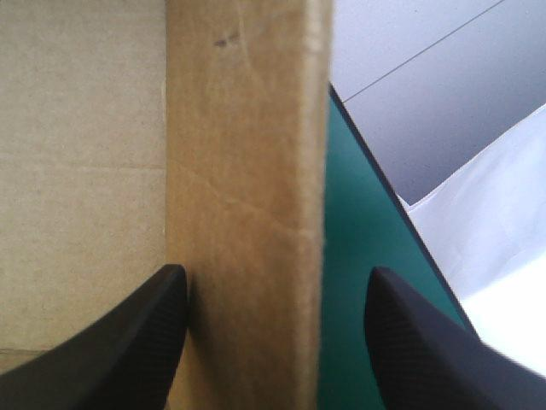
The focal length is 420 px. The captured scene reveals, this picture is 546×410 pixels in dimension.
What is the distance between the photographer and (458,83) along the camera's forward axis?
476 mm

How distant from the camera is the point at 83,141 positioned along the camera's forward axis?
0.167 metres

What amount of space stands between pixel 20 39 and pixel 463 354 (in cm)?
17.8

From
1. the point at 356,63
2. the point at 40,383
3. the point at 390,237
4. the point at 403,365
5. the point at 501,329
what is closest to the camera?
the point at 40,383

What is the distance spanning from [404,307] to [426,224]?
0.730ft

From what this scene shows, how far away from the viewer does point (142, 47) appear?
16.2 cm

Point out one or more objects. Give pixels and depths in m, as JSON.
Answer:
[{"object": "tray wall", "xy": [358, 214], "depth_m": 0.144}]

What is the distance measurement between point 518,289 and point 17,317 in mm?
256

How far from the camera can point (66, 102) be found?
0.165 m

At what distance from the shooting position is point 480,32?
0.465m

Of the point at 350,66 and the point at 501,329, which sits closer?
the point at 501,329

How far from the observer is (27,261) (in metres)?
0.175

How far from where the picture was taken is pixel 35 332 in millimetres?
179

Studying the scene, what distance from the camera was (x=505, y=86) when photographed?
47.4 cm

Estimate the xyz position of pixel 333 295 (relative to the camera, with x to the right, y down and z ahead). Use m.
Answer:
(0.022, 0.040, 0.152)

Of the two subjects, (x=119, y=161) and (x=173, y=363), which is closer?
(x=173, y=363)

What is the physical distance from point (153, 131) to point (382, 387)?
0.393ft

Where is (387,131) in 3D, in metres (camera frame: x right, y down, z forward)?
(0.134, -0.062, 0.490)
